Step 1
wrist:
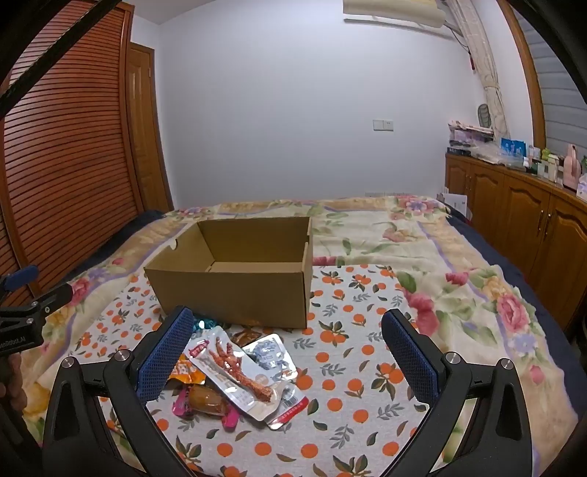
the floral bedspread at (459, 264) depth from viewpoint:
52 cm.
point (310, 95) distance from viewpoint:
151 cm.
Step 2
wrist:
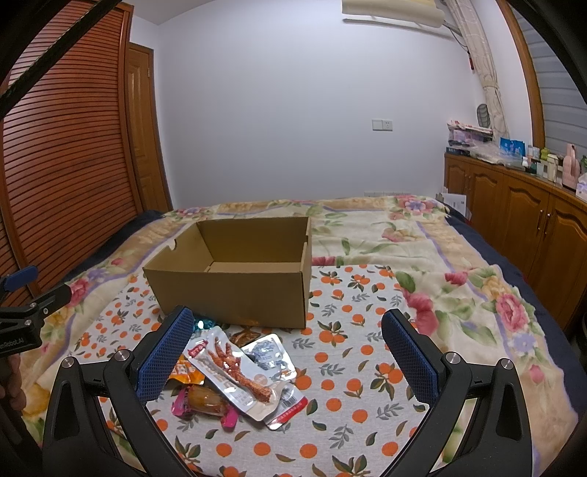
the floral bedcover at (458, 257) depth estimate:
56 cm.
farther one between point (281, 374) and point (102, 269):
Point (102, 269).
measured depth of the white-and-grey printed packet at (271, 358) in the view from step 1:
32 cm.
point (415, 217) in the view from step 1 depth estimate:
85 cm.
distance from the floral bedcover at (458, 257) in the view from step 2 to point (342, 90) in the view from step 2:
156 cm.
